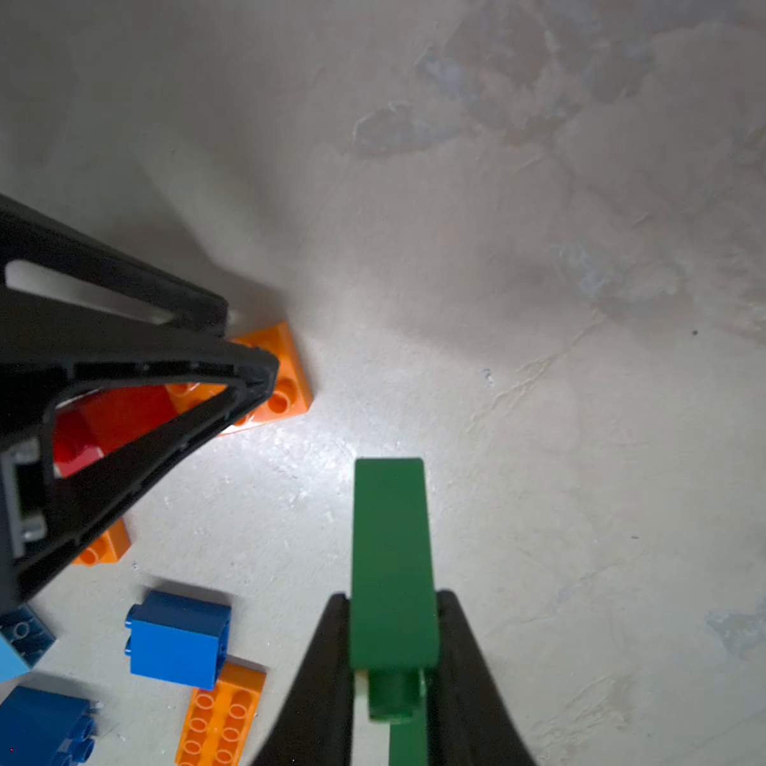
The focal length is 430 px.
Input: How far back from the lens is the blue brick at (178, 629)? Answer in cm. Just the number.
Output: 18.8
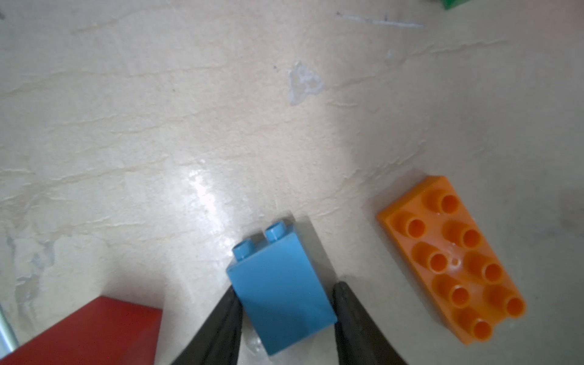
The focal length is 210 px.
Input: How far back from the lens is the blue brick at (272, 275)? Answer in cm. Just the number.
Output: 8.2
